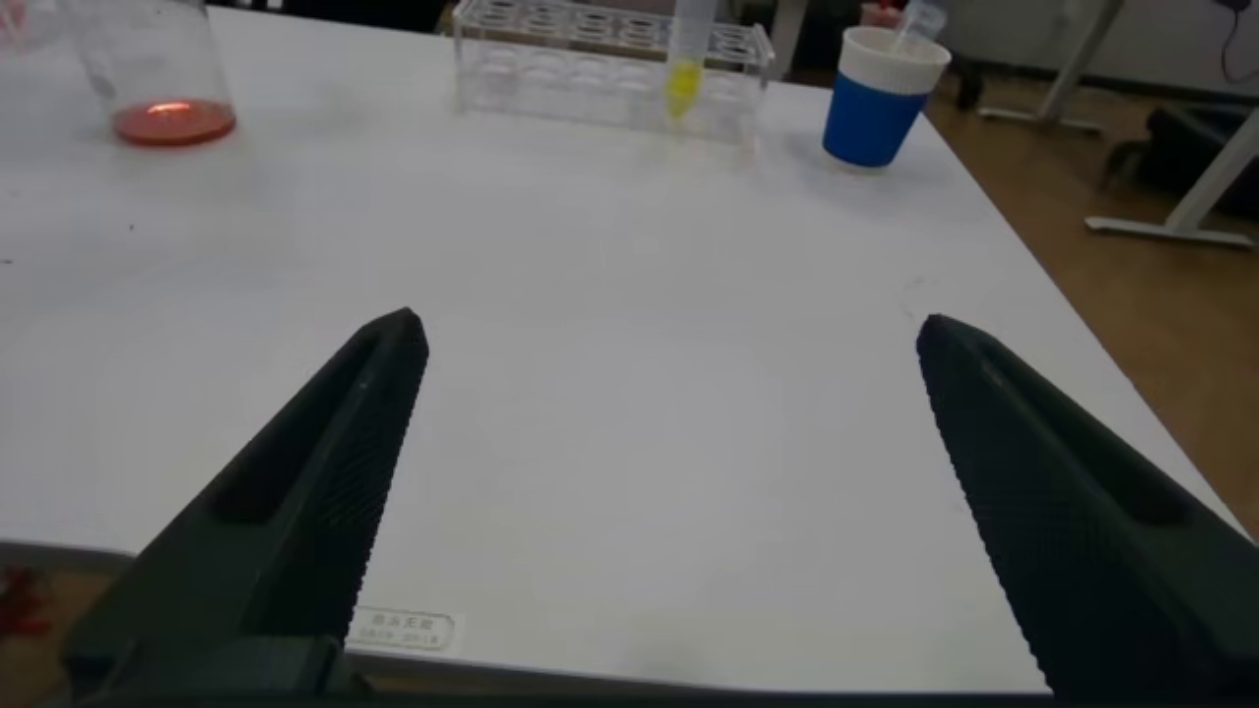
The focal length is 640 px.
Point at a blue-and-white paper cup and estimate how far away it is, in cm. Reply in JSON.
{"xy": [886, 81], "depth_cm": 44.9}
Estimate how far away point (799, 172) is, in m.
0.498
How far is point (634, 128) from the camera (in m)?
0.518
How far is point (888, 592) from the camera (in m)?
0.249
